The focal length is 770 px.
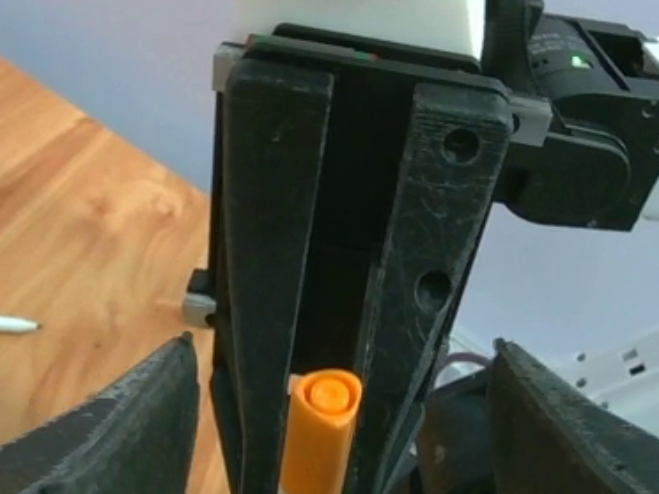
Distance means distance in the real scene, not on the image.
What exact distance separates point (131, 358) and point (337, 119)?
0.356m

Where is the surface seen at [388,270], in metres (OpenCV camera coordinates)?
(0.013, 0.005, 0.168)

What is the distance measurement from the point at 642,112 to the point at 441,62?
119 mm

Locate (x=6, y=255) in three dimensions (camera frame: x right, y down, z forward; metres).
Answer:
(-0.202, 0.006, 0.485)

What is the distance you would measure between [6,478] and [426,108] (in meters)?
0.109

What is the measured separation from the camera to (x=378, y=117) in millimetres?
169

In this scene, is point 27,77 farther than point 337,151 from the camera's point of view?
Yes

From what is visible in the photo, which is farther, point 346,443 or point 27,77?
point 27,77

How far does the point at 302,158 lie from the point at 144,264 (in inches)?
16.42

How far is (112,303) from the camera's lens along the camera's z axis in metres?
0.511

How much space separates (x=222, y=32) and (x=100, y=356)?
1.008ft

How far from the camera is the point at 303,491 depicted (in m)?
0.140

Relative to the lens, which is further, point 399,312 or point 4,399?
point 4,399

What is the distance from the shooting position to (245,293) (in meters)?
0.167

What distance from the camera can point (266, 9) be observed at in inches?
6.82

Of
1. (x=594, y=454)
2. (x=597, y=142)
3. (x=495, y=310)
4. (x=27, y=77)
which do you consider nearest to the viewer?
(x=594, y=454)

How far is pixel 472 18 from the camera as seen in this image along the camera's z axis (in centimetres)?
17.3

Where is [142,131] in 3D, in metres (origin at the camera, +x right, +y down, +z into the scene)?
(-0.168, -0.103, 0.698)

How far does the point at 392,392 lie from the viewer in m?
0.167

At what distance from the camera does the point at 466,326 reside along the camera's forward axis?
77.1 centimetres

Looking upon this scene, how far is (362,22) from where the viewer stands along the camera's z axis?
0.173m

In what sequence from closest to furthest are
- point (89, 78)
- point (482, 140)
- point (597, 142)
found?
point (482, 140) → point (597, 142) → point (89, 78)
